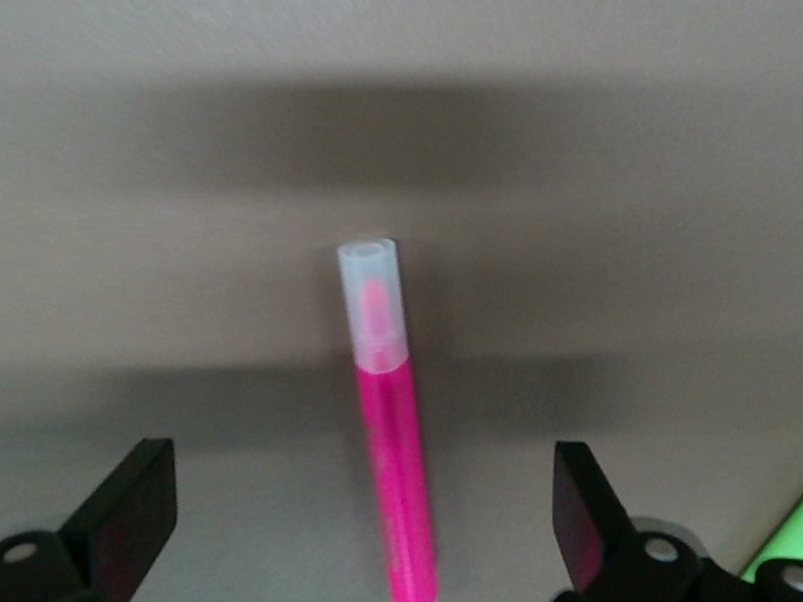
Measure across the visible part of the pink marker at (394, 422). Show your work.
Actual size: about 1.5 cm
Edges: (367, 426), (417, 419)
Apparent size = sqrt((417 - 367)^2 + (426 - 419)^2) = 50 px
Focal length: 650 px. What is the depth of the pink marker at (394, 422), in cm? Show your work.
Distance from the camera = focal length * actual size / apparent size = 650 * 1.5 / 50 = 19.5 cm
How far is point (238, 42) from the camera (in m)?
0.164
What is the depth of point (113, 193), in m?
0.173
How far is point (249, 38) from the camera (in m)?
0.164
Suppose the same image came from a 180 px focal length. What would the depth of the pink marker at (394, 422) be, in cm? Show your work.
Distance from the camera = focal length * actual size / apparent size = 180 * 1.5 / 50 = 5.4 cm
